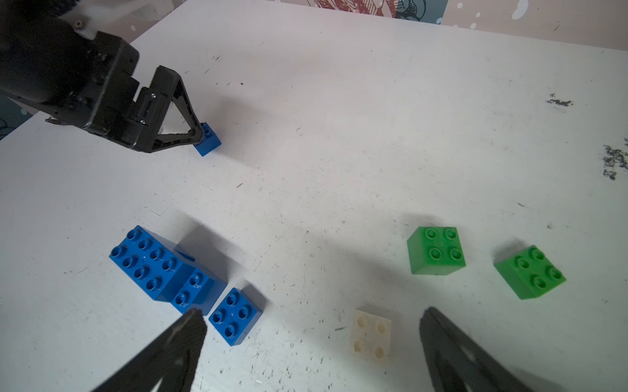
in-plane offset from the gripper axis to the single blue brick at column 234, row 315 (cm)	left by 6.9 / down by 8.8
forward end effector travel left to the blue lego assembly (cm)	7.7
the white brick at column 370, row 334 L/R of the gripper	right
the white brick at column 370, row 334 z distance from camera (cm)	17.6
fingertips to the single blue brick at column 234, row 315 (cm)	13.0
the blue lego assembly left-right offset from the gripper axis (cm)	left by 13.4
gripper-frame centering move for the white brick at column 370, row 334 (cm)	right by 4.6 / down by 8.5
